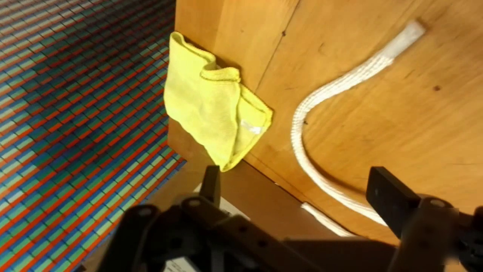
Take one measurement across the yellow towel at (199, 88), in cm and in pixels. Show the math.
Actual size ≈ 18.3 cm
Opposite edges: (169, 56), (253, 145)
Size in the image = √((253 − 169)² + (145 − 56)²) = 122 px
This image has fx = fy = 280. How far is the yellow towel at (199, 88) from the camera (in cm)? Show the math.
Distance = focal length × actual size ÷ size in the image = 280 × 18.3 ÷ 122 = 42.0 cm
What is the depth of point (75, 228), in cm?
75.7
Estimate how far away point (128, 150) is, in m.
0.885
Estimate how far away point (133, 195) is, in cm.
83.0
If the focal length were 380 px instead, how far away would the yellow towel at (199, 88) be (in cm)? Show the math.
Distance = focal length × actual size ÷ size in the image = 380 × 18.3 ÷ 122 = 57.0 cm
